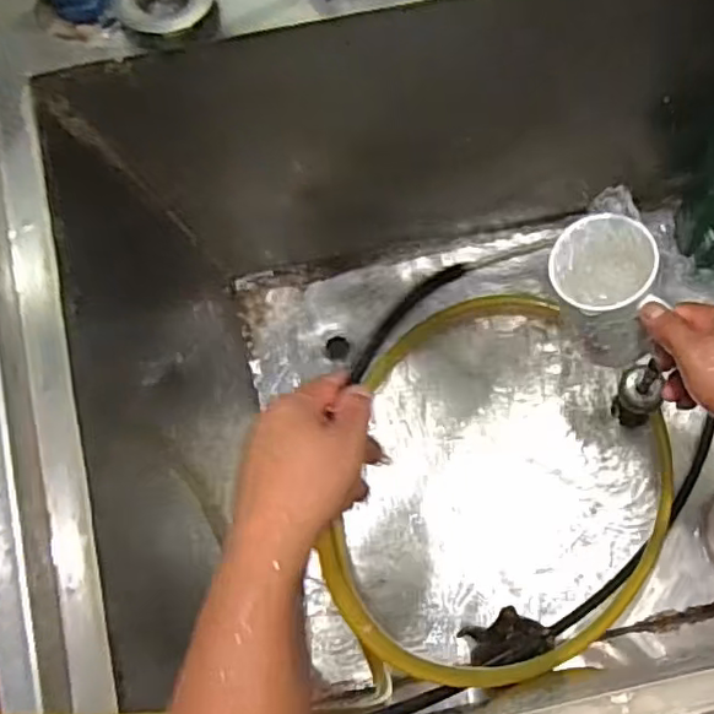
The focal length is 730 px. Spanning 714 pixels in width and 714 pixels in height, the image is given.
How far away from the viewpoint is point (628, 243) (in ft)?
1.75

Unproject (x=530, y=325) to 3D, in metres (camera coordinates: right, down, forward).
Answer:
(0.213, -0.035, 0.860)

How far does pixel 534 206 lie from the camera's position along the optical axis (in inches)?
35.84

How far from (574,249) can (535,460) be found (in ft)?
1.16

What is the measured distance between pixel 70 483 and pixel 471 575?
44.2 cm

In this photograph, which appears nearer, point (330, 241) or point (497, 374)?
point (497, 374)

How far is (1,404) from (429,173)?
24.62 inches

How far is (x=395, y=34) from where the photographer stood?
945 millimetres

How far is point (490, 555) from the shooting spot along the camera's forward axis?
0.80 meters

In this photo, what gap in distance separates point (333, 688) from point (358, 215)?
1.931 ft

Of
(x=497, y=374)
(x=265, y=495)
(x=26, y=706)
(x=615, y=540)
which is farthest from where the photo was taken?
(x=497, y=374)

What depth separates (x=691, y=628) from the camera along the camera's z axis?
720 mm

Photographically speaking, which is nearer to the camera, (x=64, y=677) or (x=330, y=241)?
(x=64, y=677)

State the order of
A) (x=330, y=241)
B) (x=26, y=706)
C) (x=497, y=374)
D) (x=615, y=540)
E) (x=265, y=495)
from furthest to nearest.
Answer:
(x=330, y=241)
(x=497, y=374)
(x=615, y=540)
(x=26, y=706)
(x=265, y=495)

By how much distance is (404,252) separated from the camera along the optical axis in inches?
36.18

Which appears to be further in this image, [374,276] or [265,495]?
[374,276]

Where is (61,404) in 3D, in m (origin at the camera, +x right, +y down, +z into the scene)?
(-0.184, 0.039, 0.548)

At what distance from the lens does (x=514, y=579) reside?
0.78 metres

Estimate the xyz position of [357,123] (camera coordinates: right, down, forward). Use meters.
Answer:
(0.018, -0.278, 0.978)

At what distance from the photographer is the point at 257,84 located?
3.069 feet

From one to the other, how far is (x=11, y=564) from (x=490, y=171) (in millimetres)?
725

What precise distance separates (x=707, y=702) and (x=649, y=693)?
37 mm

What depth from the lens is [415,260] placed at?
0.91 m
